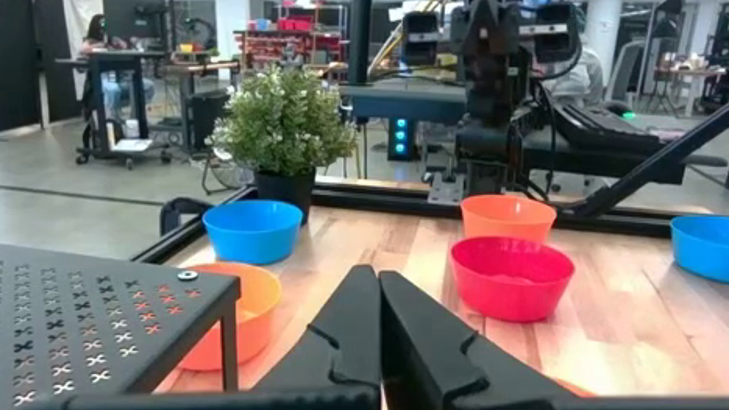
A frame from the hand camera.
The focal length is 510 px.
distance camera to the surface at (x=245, y=105): 75.5 centimeters
camera depth of the surface at (x=601, y=272): 64.4 centimeters
deeper object, the surface at (x=437, y=371) vs the surface at (x=420, y=211): The surface at (x=420, y=211)
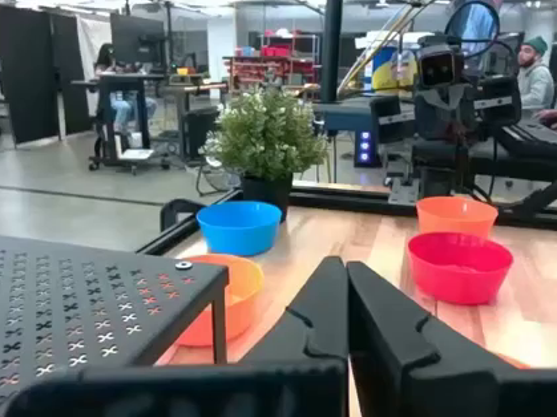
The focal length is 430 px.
distance camera to the surface at (x=189, y=19): 386.9 centimeters
camera depth of the surface at (x=315, y=303): 7.9 centimeters
deeper object, the surface at (x=376, y=323) vs the surface at (x=69, y=304): The surface at (x=69, y=304)
